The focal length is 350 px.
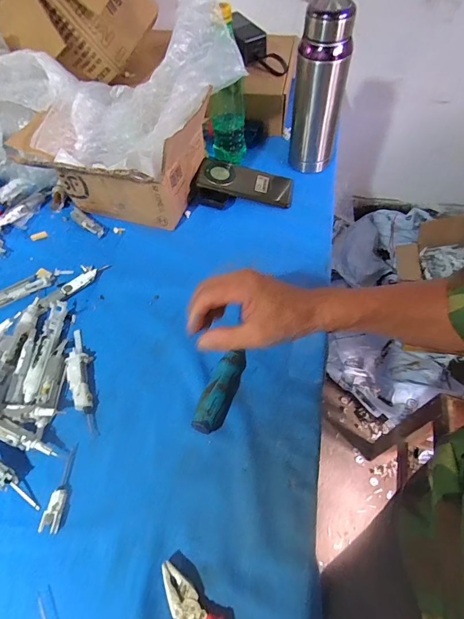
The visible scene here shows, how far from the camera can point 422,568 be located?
380mm

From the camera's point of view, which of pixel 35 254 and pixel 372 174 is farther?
pixel 372 174

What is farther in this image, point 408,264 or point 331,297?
point 408,264

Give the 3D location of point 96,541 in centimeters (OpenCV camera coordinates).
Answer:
(-14.1, 24.0, 36.4)

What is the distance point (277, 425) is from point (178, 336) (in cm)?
17.7

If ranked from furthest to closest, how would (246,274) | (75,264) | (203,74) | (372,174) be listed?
(372,174), (75,264), (203,74), (246,274)

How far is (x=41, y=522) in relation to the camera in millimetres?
361

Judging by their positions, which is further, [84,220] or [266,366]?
[84,220]

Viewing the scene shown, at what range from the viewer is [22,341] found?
1.579 ft

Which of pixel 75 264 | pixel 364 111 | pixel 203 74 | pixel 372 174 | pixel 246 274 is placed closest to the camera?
pixel 246 274

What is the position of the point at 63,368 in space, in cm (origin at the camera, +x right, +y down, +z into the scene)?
(-21.9, 7.7, 45.6)

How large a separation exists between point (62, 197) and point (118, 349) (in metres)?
0.327

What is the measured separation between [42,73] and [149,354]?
1.653 ft

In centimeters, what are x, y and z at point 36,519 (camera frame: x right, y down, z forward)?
(-20.9, 22.5, 37.5)

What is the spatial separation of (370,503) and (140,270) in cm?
83.4

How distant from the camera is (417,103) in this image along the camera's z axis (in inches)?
32.77

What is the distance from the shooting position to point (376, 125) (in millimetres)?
894

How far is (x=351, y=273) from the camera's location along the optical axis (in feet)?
3.674

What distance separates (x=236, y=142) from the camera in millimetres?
637

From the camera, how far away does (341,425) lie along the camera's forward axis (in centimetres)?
100.7

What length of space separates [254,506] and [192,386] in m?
0.150

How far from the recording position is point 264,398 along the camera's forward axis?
427 millimetres

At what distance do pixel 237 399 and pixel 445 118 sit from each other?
920 millimetres
